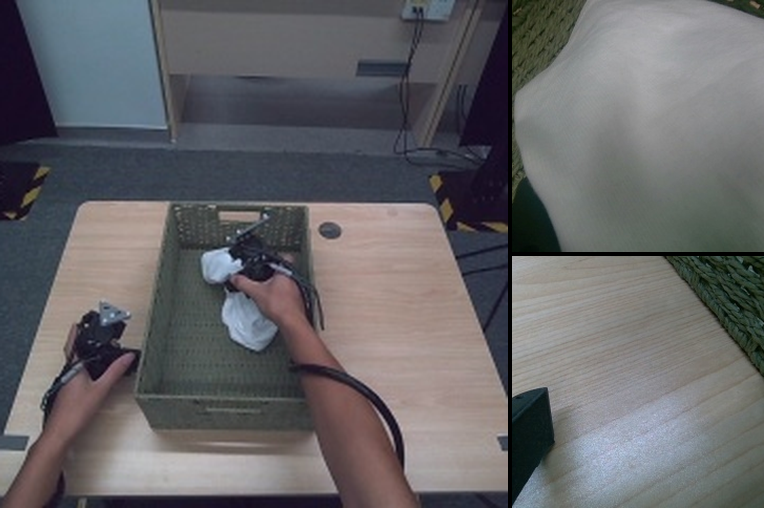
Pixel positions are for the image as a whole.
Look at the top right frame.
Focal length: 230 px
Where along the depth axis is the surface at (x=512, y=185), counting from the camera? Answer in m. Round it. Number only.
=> 0.13
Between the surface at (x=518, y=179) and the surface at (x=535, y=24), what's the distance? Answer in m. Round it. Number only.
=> 0.10
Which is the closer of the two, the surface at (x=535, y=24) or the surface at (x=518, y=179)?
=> surface at (x=518, y=179)
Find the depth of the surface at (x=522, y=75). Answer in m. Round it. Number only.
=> 0.14
